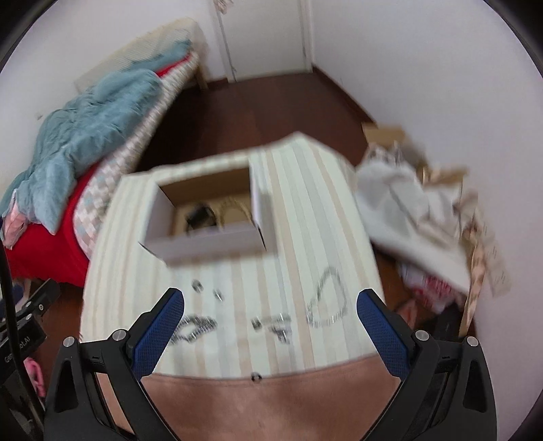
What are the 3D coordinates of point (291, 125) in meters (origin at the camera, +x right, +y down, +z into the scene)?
(0.136, -0.674, 1.223)

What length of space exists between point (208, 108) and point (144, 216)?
1550 mm

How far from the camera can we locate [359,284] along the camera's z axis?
0.27 metres

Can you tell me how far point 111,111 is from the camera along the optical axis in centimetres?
59.5

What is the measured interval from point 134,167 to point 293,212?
2.029 ft

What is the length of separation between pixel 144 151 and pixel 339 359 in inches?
66.39

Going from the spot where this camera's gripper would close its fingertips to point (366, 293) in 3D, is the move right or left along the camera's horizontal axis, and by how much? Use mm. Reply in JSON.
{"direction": "right", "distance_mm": 47}

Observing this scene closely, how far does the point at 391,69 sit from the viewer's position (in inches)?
26.54

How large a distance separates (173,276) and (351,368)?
299mm

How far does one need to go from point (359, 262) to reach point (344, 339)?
4.48 inches

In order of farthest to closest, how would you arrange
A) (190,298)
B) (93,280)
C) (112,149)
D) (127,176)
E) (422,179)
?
1. (422,179)
2. (112,149)
3. (127,176)
4. (93,280)
5. (190,298)

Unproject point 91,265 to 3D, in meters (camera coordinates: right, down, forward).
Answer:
(-0.403, 0.080, 0.339)

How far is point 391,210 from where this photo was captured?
637mm

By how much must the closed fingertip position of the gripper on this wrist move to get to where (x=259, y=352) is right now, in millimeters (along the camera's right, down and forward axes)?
(-15, 123, 112)

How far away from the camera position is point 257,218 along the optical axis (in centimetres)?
25.8

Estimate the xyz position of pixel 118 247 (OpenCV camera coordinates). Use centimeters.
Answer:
(-31.8, 3.6, 35.4)

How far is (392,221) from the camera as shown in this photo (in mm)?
631

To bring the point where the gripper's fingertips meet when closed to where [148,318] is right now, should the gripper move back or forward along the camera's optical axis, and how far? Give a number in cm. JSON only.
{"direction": "back", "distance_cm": 5.6}

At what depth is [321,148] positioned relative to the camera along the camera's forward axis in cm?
41.8

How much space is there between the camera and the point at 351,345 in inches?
9.06

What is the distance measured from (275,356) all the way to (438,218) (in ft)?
2.04

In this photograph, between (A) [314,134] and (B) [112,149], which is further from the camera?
(A) [314,134]

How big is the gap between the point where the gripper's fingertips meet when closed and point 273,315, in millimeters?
157

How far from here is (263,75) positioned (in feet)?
6.03

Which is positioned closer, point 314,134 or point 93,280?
point 93,280

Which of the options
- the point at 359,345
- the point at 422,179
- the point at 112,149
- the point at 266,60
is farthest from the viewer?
the point at 266,60
